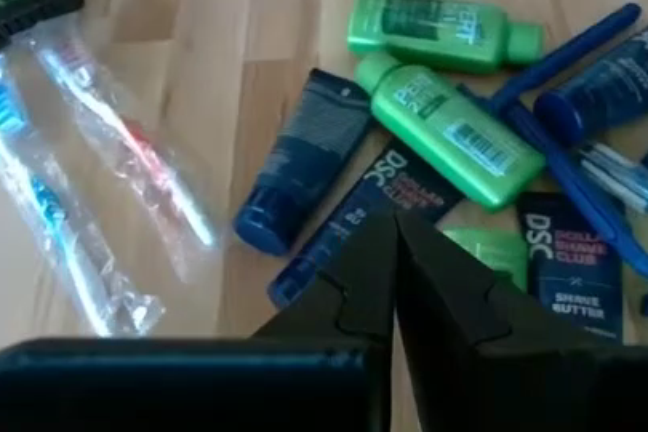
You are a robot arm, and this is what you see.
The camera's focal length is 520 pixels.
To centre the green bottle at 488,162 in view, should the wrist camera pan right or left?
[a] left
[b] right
[b]
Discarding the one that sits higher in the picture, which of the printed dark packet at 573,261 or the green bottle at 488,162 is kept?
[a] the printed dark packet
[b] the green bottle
[a]
